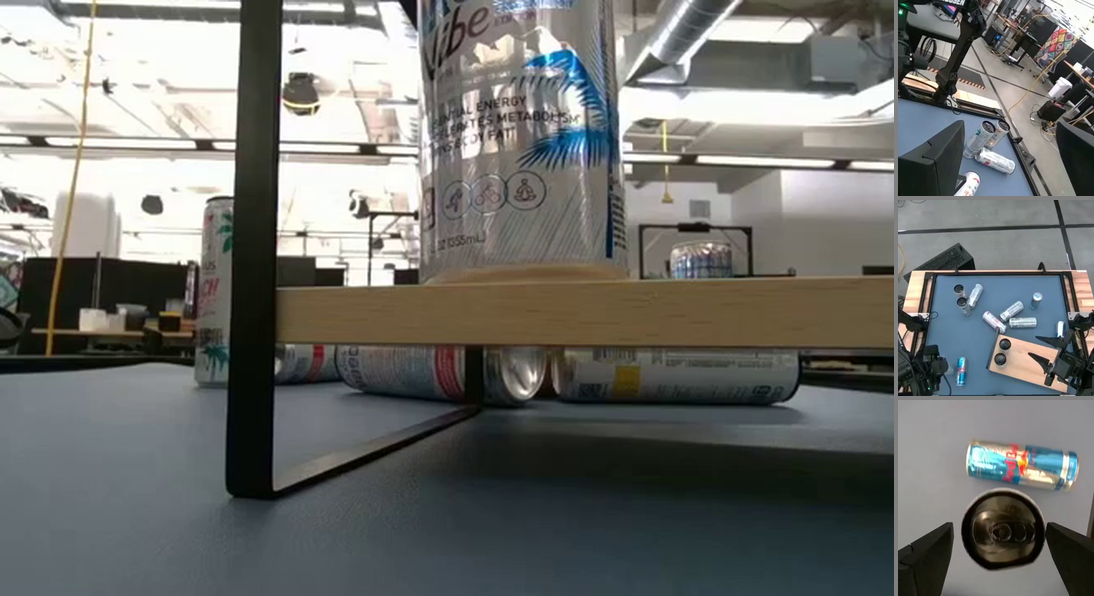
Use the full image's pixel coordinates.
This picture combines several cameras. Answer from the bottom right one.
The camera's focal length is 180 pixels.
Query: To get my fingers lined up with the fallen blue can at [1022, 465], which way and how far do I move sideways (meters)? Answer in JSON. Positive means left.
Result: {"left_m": -0.037}
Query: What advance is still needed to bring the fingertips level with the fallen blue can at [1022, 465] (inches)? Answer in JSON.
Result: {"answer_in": 4.8}
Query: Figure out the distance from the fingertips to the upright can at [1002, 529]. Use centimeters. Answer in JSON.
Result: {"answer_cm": 0.8}
